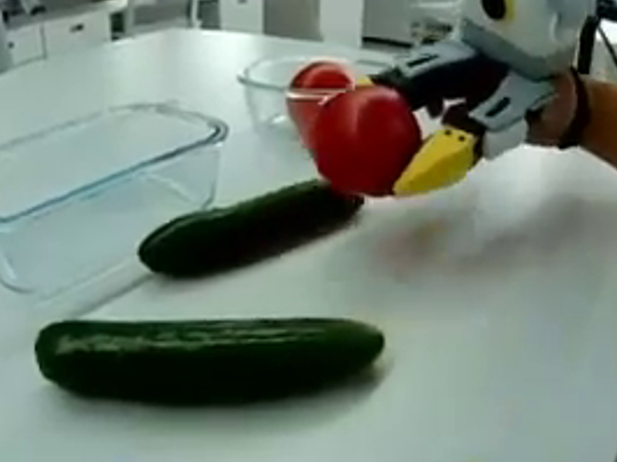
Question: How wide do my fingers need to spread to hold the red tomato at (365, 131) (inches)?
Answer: 2.2 inches

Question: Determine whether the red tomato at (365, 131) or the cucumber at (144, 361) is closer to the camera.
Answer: The cucumber

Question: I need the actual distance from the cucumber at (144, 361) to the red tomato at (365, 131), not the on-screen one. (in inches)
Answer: 6.4 inches

